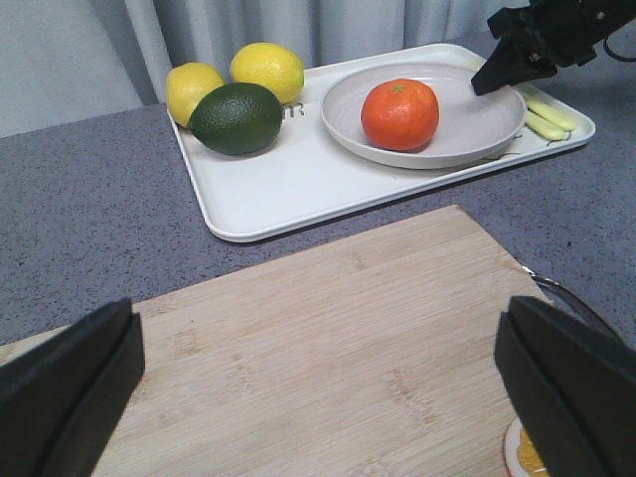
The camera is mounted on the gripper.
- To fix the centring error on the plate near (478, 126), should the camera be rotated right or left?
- Right.
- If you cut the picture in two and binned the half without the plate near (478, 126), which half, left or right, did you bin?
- Left.
